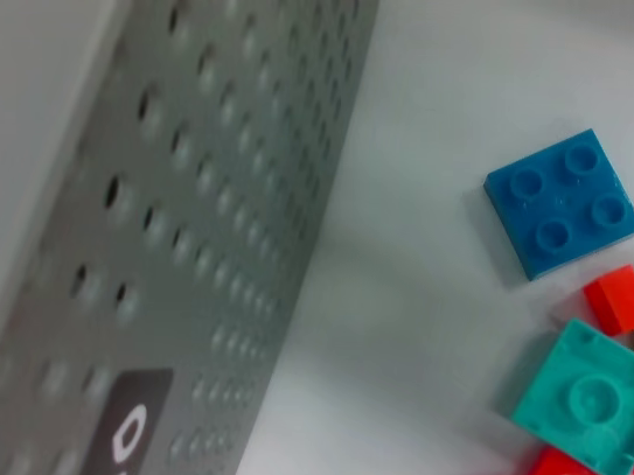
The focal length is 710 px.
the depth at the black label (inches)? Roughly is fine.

4 inches.

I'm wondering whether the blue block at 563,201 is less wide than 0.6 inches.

No.

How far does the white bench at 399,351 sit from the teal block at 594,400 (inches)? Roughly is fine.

2 inches.

